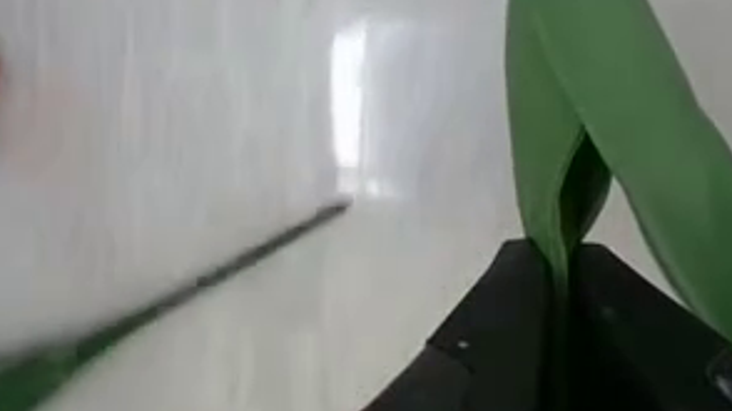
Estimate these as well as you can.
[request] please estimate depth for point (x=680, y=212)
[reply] 3.9 in.
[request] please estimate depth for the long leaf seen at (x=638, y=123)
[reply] 4.0 in.
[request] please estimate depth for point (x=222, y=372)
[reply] 13.5 in.
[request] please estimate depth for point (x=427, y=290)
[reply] 12.7 in.
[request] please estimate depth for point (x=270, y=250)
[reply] 13.1 in.
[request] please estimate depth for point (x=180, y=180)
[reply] 13.3 in.
